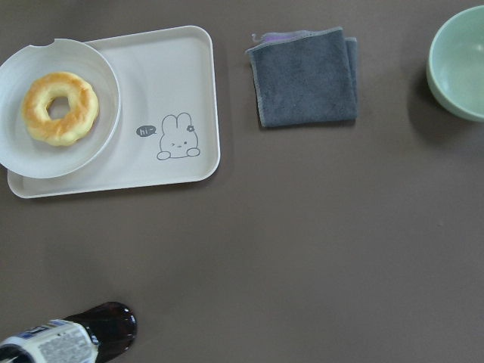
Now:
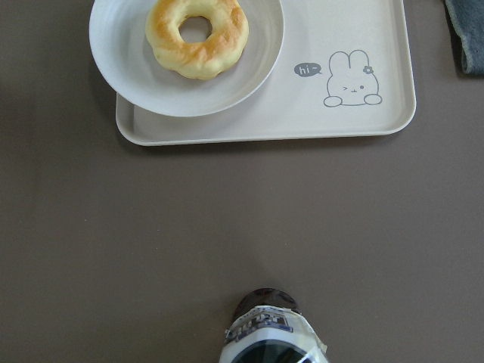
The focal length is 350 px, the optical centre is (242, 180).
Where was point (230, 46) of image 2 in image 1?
[79, 121]
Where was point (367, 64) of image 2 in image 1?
[190, 124]
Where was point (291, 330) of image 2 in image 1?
[28, 338]
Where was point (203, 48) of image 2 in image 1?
[59, 124]
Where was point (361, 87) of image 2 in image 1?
[185, 142]
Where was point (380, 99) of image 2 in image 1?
[198, 151]
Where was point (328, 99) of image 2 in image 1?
[160, 154]
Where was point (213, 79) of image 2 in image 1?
[75, 144]
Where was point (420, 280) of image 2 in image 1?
[222, 292]
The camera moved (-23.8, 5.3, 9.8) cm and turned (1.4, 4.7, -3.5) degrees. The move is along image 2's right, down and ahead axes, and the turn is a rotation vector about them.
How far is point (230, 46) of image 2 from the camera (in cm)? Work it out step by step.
In image 1: (79, 121)
Lens distortion: small
Corrected for the turn = (79, 121) rotated by (-1.4, -4.7, 3.5) degrees = (47, 116)
Disparity in x = 47 - 230 = -183 px
Pixels from centre = 47 - 242 = -195 px
Depth = (focal length * move right - pixels from centre * move ahead) / disparity = (350 * (-23.8) - (-195) * 9.8) / (-183) = (-8330 - (-1911)) / (-183) = -6419 / (-183) = 35.1 cm
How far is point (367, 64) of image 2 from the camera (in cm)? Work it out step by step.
In image 1: (190, 124)
Lens distortion: small
Corrected for the turn = (190, 124) rotated by (-1.4, -4.7, 3.5) degrees = (164, 128)
Disparity in x = 164 - 367 = -203 px
Pixels from centre = 164 - 242 = -78 px
Depth = (focal length * move right - pixels from centre * move ahead) / disparity = (350 * (-23.8) - (-78) * 9.8) / (-203) = (-8330 - (-764.4)) / (-203) = -7565.6 / (-203) = 37.3 cm
